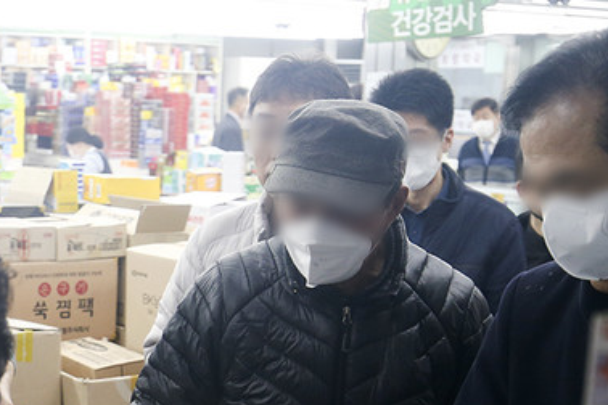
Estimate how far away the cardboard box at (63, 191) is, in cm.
695.7
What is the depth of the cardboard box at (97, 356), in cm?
409.8
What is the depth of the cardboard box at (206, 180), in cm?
907.0
